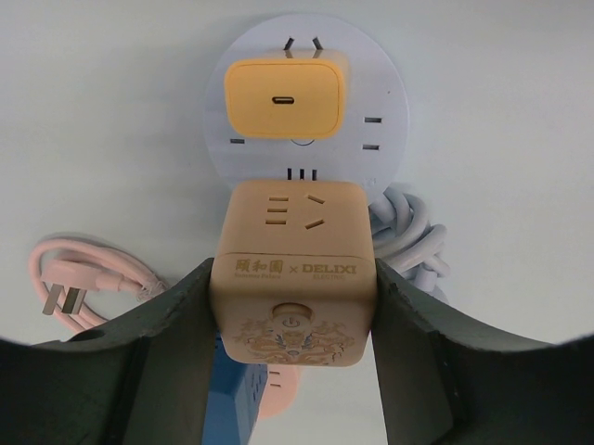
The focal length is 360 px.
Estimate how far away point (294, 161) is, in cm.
18.3
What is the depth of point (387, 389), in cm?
11.9
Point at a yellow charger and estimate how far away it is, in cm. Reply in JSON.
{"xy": [284, 97], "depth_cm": 12.8}
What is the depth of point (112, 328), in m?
0.080
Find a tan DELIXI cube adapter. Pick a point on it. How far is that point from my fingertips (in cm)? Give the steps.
Where the fingertips would meet: at (292, 261), depth ≈ 14.9 cm
Tan DELIXI cube adapter: at (293, 246), depth ≈ 12.7 cm
Ahead = object depth − fingertip depth = 12.7 − 14.9 = -2.2 cm
Right of the fingertips ≈ 0.1 cm
Down from the fingertips ≈ -0.8 cm
Distance = √(ahead² + right² + down²) = √((-2.2)² + 0.1² + (-0.8)²) = 2.3 cm
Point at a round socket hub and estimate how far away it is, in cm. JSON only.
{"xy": [385, 102], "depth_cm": 16.9}
